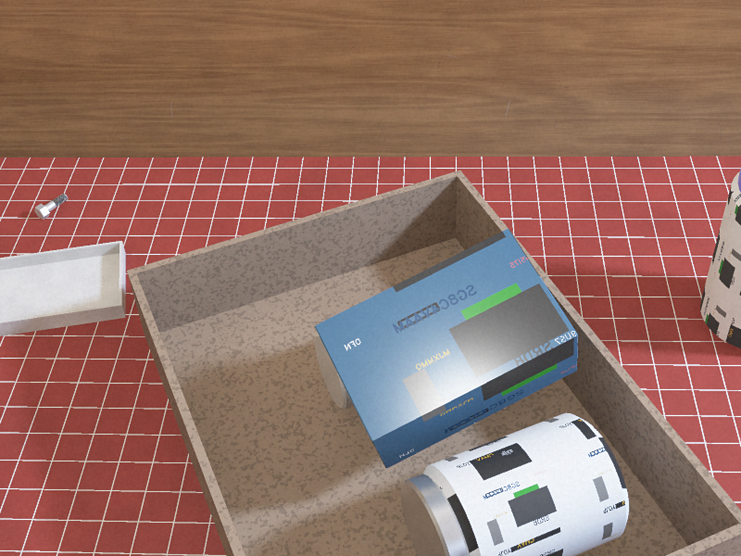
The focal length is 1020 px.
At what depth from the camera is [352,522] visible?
726mm

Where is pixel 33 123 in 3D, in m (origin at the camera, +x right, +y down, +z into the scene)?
(-0.379, -0.174, 1.147)

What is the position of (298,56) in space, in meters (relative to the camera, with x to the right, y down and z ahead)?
(-0.075, -0.232, 1.071)

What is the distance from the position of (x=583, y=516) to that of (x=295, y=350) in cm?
29.7

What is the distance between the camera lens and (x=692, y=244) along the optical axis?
92.8 centimetres

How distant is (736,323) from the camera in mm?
814

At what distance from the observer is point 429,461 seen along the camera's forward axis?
762mm

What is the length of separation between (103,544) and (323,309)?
0.27 metres

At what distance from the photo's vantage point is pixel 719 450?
0.76m

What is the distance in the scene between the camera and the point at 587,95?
3.567ft

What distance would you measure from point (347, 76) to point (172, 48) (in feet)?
0.61

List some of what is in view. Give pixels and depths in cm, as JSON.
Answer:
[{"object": "box", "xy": [449, 347], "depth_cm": 67.9}]

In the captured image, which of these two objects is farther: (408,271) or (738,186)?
(408,271)

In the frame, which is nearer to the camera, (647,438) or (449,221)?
(647,438)

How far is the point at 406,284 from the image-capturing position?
0.71 metres

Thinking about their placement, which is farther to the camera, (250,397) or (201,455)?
(250,397)

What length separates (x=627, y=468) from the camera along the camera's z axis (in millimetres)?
750

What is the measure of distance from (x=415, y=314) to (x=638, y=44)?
50.0 cm
